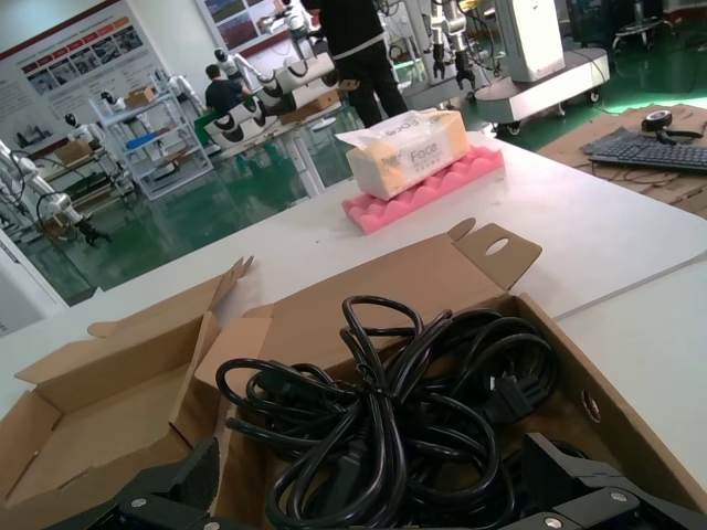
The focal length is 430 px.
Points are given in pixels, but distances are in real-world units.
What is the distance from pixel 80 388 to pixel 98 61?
250.61 inches

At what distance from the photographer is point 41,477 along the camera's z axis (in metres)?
0.436

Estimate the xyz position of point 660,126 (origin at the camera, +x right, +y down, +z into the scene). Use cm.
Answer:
(86.9, -40.2, 122.1)

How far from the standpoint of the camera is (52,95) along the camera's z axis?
550.7 cm

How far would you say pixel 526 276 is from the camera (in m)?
0.396

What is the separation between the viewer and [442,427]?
0.823 ft

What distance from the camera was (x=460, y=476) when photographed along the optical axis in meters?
0.262

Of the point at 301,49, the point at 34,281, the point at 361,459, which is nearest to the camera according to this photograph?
the point at 361,459

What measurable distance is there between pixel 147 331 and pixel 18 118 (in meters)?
6.776

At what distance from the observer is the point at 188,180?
5.505 metres

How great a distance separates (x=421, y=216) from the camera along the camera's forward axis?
58.7 cm

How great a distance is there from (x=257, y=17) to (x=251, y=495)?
6295 millimetres

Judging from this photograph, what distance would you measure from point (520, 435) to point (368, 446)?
11.6cm

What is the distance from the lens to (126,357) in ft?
1.666

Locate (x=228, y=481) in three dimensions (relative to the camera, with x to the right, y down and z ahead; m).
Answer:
(-0.084, 0.142, 0.284)

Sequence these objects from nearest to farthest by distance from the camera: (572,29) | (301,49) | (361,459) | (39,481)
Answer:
(361,459)
(39,481)
(572,29)
(301,49)

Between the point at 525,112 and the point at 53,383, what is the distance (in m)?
2.221

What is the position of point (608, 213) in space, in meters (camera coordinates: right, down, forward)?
(0.248, -0.052, 0.421)

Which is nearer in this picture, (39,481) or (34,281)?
(39,481)

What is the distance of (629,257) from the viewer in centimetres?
36.2

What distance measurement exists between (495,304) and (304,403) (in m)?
0.156

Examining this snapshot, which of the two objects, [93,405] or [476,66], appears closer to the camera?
[93,405]

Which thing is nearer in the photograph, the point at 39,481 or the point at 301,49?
the point at 39,481
